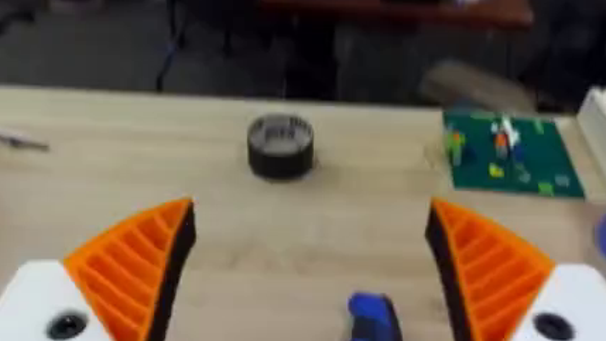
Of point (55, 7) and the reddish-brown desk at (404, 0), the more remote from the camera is point (55, 7).
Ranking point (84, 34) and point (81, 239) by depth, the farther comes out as point (84, 34).
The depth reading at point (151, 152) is 67.9 cm.
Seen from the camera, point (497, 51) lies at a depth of 253.0 cm.
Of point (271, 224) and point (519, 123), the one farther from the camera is point (519, 123).
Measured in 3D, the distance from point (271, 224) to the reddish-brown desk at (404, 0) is 85.4 cm.
